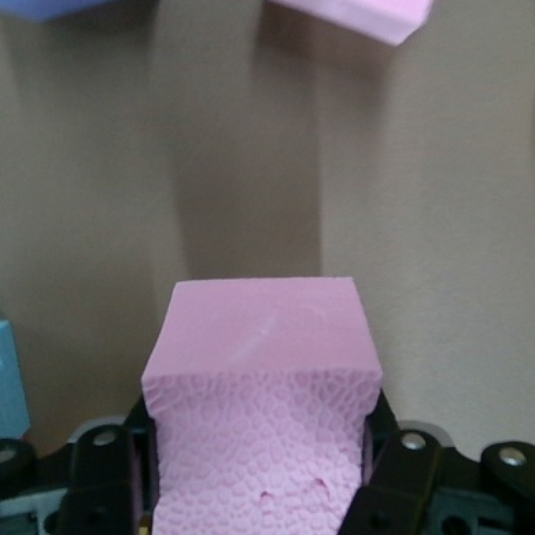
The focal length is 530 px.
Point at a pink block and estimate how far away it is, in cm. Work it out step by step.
Pixel: (261, 380)
Endpoints: (147, 407), (373, 405)
Span in pixels = √((373 - 147)² + (407 - 405)²) = 226 px
True span ≈ 5.4 cm
Depth = focal length × true span / span in pixels = 530 × 5.4 / 226 = 12.7 cm
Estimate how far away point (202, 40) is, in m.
0.23
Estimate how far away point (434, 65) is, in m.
0.23
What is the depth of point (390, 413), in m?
0.13
